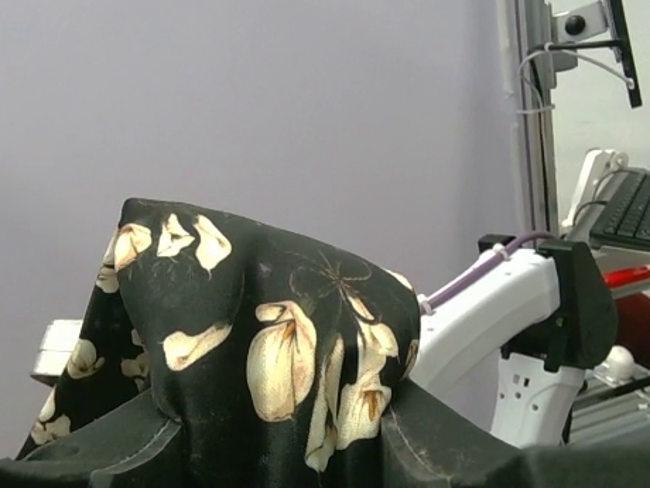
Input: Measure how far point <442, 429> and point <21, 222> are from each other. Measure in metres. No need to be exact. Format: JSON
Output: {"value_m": 0.64}
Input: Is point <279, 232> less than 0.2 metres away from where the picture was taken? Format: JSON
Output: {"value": true}
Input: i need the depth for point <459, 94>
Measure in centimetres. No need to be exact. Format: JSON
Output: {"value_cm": 71}
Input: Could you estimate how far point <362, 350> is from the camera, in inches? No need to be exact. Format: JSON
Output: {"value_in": 4}
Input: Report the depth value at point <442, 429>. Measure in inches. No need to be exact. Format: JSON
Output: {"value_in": 3}
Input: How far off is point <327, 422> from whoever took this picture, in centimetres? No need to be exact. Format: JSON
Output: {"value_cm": 9}
